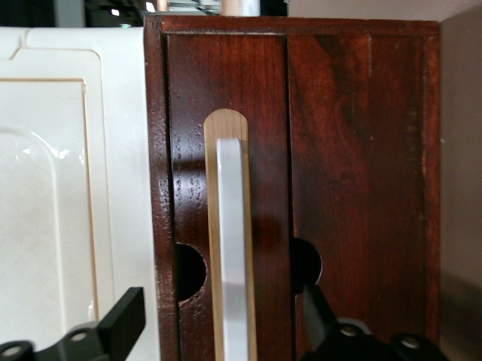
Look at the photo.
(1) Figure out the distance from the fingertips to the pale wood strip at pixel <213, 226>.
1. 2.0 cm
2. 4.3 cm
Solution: 2. 4.3 cm
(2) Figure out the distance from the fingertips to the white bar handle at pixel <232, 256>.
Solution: 1.5 cm
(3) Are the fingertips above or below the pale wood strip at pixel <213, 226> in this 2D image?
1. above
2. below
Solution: 2. below
